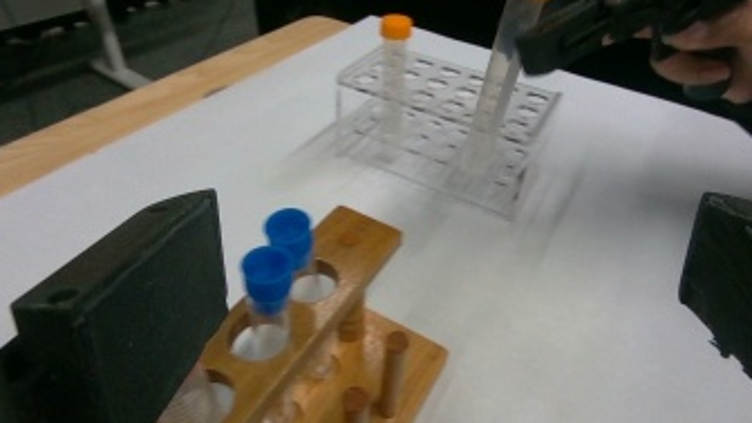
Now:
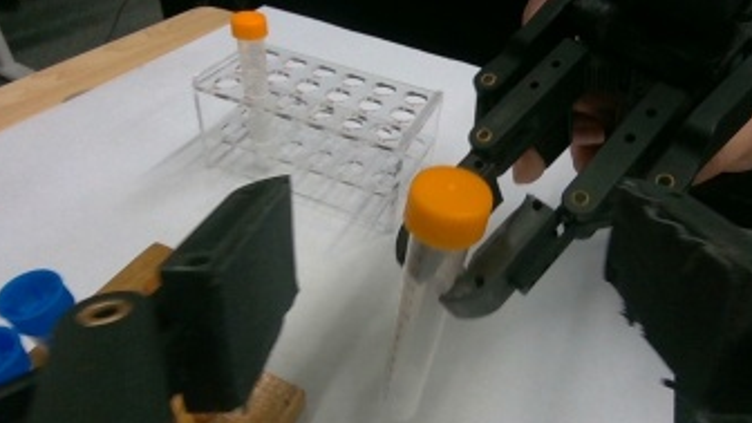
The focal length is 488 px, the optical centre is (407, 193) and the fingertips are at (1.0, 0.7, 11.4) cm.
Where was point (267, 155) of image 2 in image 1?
[395, 145]
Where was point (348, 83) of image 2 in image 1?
[472, 83]
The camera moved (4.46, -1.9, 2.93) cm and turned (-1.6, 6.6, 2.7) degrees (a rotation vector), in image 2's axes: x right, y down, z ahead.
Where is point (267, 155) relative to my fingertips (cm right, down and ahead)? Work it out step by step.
In image 1: (395, 145)
Lens distortion: small
Corrected for the turn = (395, 145) rotated by (1.6, -6.6, -2.7) degrees = (336, 133)
Shift in x = 336 - 267 = 69 px
Pixels from centre = 336 - 407 = -71 px
Depth = (focal length · move right - pixels from centre · move ahead) / shift = (488 · 4.46 - (-71) · 2.93) / 69 = (2176.48 - (-208.03)) / 69 = 2384.51 / 69 = 34.6 cm
Right of the camera = (x - centre x) · depth / focal length = (267 - 407) · 34.6 / 488 = -9.9 cm
Down from the camera = (y - centre y) · depth / focal length = (155 - 193) · 34.6 / 488 = -2.7 cm
From the fingertips = (right, down, depth) - fingertips = (-9.9, -2.7, 34.6) - (1.0, 0.7, 11.4) = (-10.9, -3.4, 23.2) cm
If I closed now, would that point be between the fingertips? no
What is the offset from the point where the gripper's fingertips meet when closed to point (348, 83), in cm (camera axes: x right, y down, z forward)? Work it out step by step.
In image 1: (472, 83)
Lens distortion: small
Corrected for the turn = (472, 83) rotated by (1.6, -6.6, -2.7) degrees = (410, 68)
Shift in x = 410 - 348 = 62 px
Pixels from centre = 410 - 407 = 3 px
Depth = (focal length · move right - pixels from centre · move ahead) / shift = (488 · 4.46 - 3 · 2.93) / 62 = (2176.48 - 8.79) / 62 = 2167.69 / 62 = 35.0 cm
Right of the camera = (x - centre x) · depth / focal length = (348 - 407) · 35.0 / 488 = -4.2 cm
Down from the camera = (y - centre y) · depth / focal length = (83 - 193) · 35.0 / 488 = -7.9 cm
From the fingertips = (right, down, depth) - fingertips = (-4.2, -7.9, 35.0) - (1.0, 0.7, 11.4) = (-5.2, -8.6, 23.6) cm
If I closed now, would that point be between the fingertips? no
